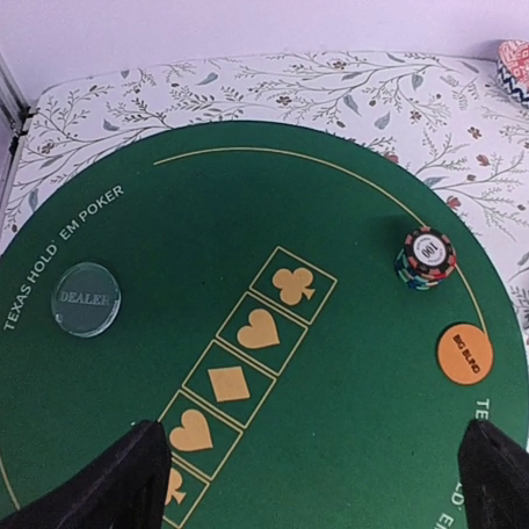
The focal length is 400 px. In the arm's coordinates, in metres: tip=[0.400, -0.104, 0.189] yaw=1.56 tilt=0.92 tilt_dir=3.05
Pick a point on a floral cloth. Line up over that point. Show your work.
Floral cloth: at (514, 169)
Going straight down, the gripper lands at: (289, 437)
Gap right in the image ≈ 0.236 m
Gap up in the image ≈ 0.254 m
Image right, in the arm's axes = (cos(yaw), sin(yaw)) = (cos(1.56), sin(1.56)) = (0.011, 1.000)
Image up, in the arm's axes = (-sin(yaw), cos(yaw)) = (-1.000, 0.011)
Move = gap right × image right + gap up × image up = 0.236 × (0.011, 1.000) + 0.254 × (-1.000, 0.011) = (-0.251, 0.239) m
New position = tip + move = (0.400, -0.104) + (-0.251, 0.239) = (0.149, 0.135) m
Length of the move = √((-0.251)² + 0.239²) = 0.347 m
Lined up before the move (within 0.02 m)? 0.347 ≥ 0.02, so no
